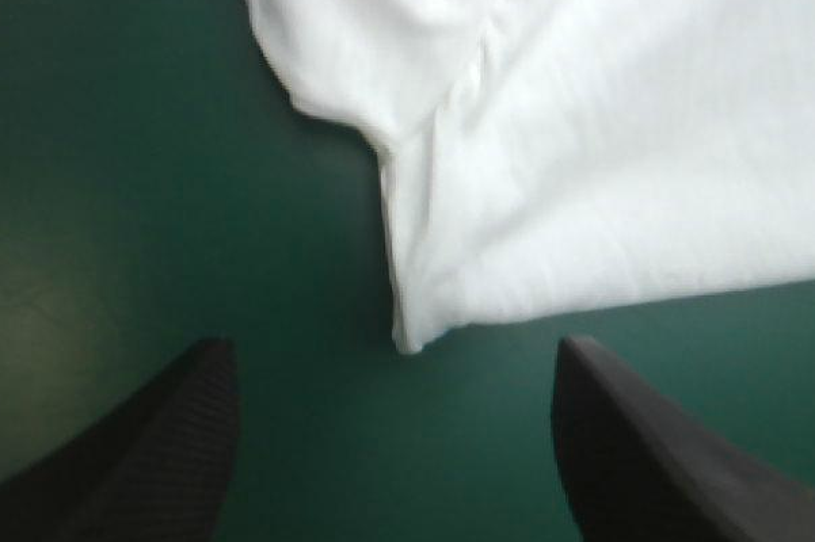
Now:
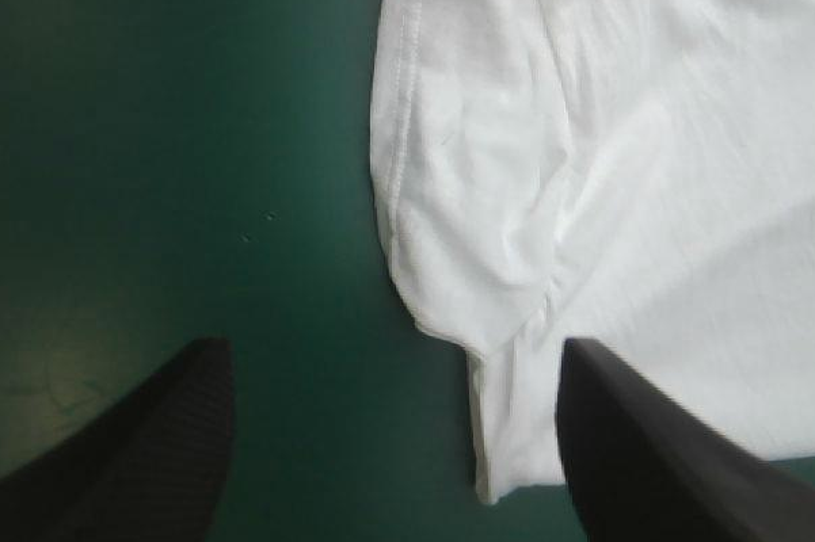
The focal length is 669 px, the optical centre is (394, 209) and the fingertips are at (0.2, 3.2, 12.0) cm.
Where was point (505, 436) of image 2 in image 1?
[424, 253]
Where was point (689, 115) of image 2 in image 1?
out of view
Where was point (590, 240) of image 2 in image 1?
out of view
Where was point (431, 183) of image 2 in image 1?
out of view
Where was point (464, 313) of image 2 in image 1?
[360, 77]
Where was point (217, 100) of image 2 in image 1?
out of view
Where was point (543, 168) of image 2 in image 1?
out of view
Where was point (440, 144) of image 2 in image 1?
out of view
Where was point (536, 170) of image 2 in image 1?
out of view
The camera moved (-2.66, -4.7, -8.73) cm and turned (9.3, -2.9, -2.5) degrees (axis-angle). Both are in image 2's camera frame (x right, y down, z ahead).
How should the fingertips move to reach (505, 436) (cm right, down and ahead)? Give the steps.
In image 1: (424, 253)
Lens distortion: small
With the camera's turn undone = (424, 253) rotated by (-9.3, 2.9, 2.5) degrees = (455, 367)
Parallax in y = 367 - 436 = -69 px
Pixels from centre = 367 - 209 = 158 px
Depth = (focal length * move down - pixels from centre * move ahead) / parallax = (669 * (-4.7) - 158 * (-8.73)) / (-69) = (-3144.3 - (-1379.34)) / (-69) = -1764.96 / (-69) = 25.6 cm
Right of the camera = (x - centre x) * depth / focal length = (505 - 394) * 25.6 / 669 = 4.2 cm
Down from the camera = (y - centre y) * depth / focal length = (436 - 209) * 25.6 / 669 = 8.7 cm
Offset = (right, down, depth) - fingertips = (4.2, 8.7, 25.6) - (0.2, 3.2, 12.0) = (4.0, 5.5, 13.6) cm
If I closed now, would that point be between the fingertips? no
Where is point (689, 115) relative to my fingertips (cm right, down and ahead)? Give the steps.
In image 1: out of view, so can't triangulate
Depth ~ 29.9 cm
Right of the camera = (x - centre x) * depth / focal length = (689 - 394) * 29.9 / 669 = 13.2 cm
Down from the camera = (y - centre y) * depth / focal length = (115 - 209) * 29.9 / 669 = -4.2 cm
Offset = (right, down, depth) - fingertips = (13.2, -4.2, 29.9) - (0.2, 3.2, 12.0) = (13.0, -7.4, 17.9) cm
If I closed now, would that point be between the fingertips? no
